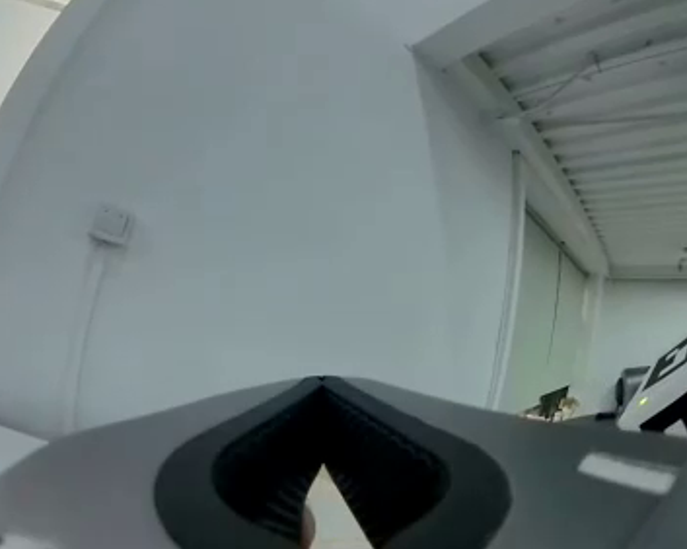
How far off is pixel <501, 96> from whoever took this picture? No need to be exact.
1.4 metres
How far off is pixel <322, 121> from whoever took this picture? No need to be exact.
0.9 metres
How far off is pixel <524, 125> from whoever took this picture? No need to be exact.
1.6 metres
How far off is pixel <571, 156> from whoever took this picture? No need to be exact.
2.0 metres
